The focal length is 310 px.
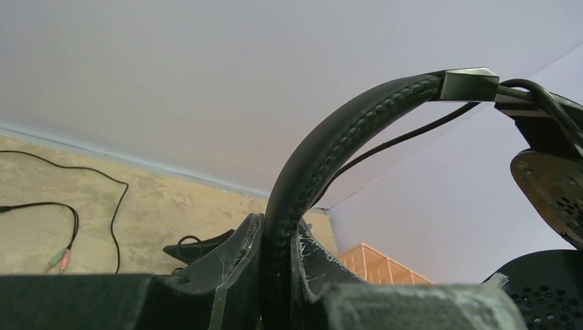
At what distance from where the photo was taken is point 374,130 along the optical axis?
0.351ft

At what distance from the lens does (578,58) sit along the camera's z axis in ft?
2.234

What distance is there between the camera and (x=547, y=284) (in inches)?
6.12

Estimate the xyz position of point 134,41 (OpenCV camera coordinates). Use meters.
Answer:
(-0.249, -0.197, 0.496)

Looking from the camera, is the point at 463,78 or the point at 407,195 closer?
the point at 463,78

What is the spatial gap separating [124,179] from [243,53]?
0.375 meters

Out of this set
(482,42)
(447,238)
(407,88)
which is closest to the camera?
(407,88)

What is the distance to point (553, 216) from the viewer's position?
0.514ft

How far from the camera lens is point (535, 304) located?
15.4 centimetres

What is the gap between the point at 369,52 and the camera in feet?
1.945

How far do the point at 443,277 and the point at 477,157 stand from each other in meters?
0.318

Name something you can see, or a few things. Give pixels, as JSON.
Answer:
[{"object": "band", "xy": [323, 156]}]

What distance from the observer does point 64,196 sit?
1.880 feet

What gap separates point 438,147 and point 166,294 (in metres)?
0.955

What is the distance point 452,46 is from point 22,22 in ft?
2.377

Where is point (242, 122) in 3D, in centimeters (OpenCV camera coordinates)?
(-10.7, -9.4, 68.5)

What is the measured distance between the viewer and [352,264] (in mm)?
623

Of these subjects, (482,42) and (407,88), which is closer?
(407,88)
